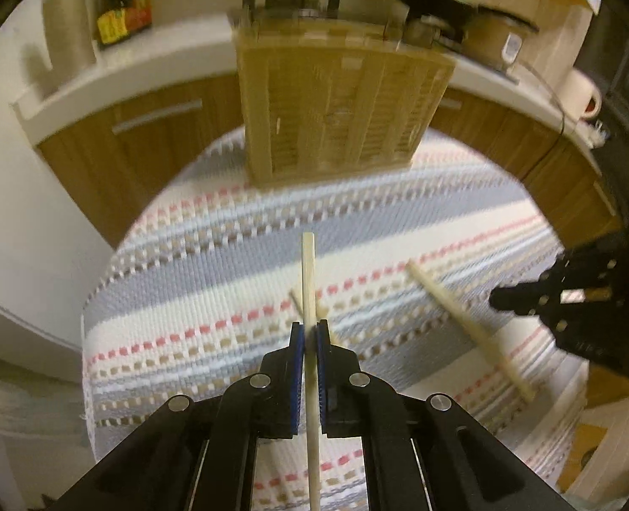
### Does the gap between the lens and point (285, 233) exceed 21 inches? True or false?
False.

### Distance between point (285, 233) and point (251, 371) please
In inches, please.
Around 4.6 inches.

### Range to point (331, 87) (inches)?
Around 6.4 inches.

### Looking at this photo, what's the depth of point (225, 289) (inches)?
Around 7.6 inches.

